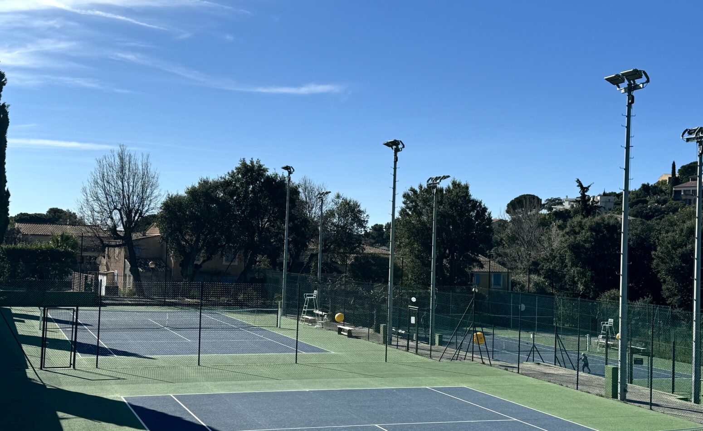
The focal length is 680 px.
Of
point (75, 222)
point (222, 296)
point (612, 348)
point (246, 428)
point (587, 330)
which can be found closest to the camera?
point (246, 428)

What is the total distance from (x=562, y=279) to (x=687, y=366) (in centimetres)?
2167

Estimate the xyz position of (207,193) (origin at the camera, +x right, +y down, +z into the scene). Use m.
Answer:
(-11.54, -1.77, 54.50)

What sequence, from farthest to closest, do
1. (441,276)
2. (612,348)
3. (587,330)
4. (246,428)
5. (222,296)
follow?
1. (441,276)
2. (222,296)
3. (587,330)
4. (612,348)
5. (246,428)

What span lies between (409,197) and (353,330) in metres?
22.4

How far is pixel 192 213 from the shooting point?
177 feet

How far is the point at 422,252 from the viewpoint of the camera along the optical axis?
5388 cm

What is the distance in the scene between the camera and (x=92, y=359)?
23359mm

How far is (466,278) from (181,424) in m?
41.8

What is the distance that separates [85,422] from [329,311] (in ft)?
81.8

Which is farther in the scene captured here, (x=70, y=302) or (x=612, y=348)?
(x=70, y=302)

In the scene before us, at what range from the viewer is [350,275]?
58.8 metres

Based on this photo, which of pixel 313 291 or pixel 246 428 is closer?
pixel 246 428

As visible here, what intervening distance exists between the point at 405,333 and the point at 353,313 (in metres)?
5.67

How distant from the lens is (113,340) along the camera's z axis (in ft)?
94.4

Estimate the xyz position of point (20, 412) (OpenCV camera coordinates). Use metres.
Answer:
(-7.49, 4.45, 15.35)

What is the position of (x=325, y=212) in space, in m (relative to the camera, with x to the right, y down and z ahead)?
(-2.39, -0.28, 63.31)

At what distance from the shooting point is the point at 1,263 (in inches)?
1903

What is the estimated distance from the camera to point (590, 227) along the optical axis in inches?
1859

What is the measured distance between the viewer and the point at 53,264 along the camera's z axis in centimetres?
5094

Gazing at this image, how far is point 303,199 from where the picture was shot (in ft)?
227

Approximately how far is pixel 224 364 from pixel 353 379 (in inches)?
197

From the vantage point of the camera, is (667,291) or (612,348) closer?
(612,348)
